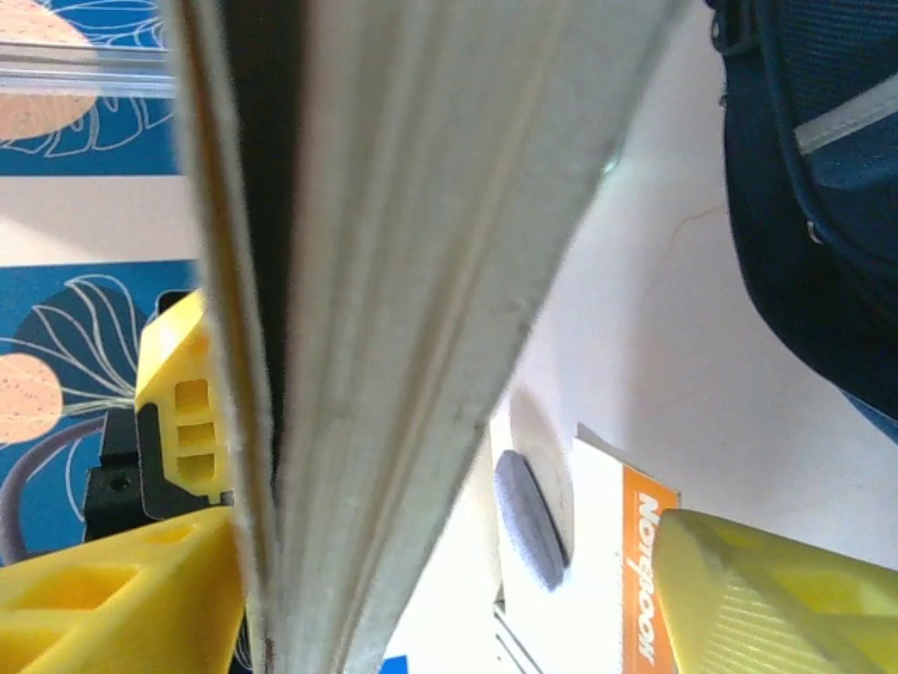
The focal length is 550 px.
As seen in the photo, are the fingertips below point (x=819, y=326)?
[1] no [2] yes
2
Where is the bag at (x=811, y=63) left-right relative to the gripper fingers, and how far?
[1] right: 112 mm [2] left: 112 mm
1
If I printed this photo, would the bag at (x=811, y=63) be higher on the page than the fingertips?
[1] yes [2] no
1
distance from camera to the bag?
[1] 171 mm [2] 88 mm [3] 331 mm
1
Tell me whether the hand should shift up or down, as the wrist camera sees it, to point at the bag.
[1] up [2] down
1
